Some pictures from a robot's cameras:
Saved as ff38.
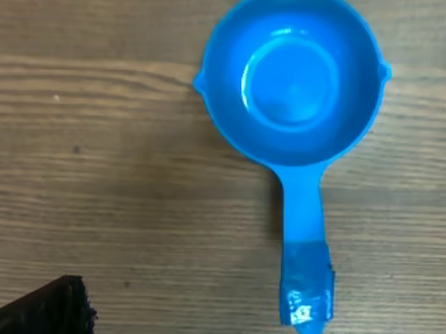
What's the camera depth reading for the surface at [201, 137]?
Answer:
26.4 centimeters.
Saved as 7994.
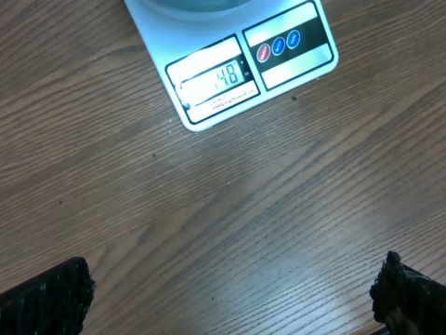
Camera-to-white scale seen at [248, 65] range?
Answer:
26.3 centimeters.
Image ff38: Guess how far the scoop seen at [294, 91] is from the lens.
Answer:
24.7 centimeters.
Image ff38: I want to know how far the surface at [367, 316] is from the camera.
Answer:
26.0 centimeters.
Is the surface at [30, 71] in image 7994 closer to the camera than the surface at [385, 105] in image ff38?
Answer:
No.
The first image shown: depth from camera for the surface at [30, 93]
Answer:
27.6 centimeters.
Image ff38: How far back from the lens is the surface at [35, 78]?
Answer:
27.4 centimeters.
